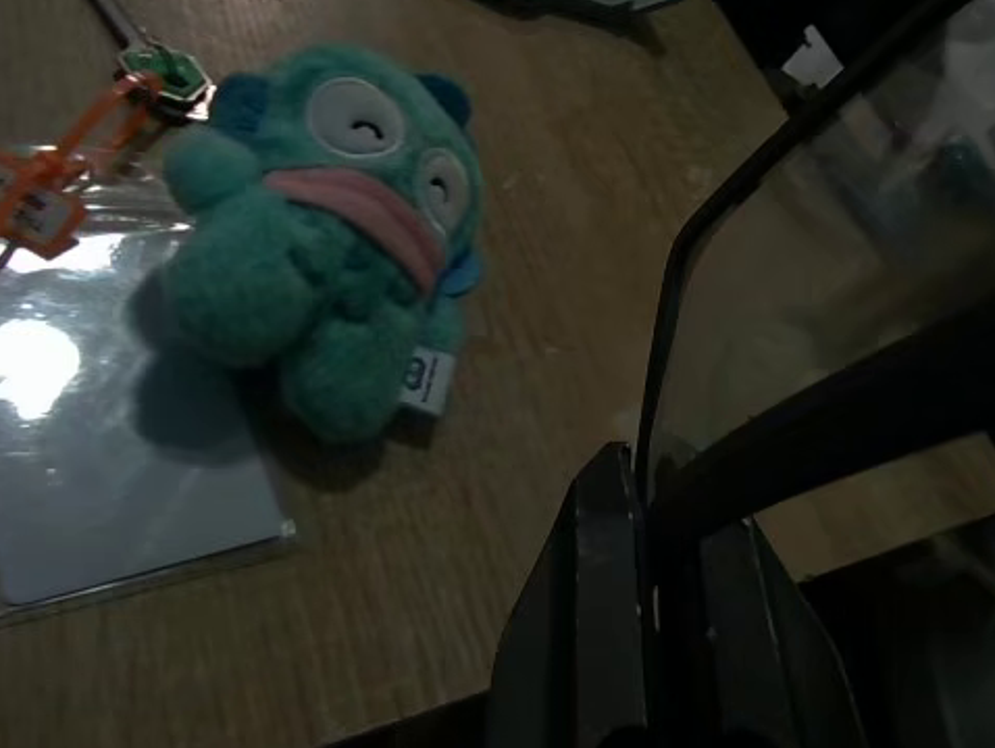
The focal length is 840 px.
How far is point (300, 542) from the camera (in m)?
0.191
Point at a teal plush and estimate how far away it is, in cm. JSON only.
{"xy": [329, 236], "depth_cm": 18.8}
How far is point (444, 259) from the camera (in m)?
0.217
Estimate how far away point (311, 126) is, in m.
0.199
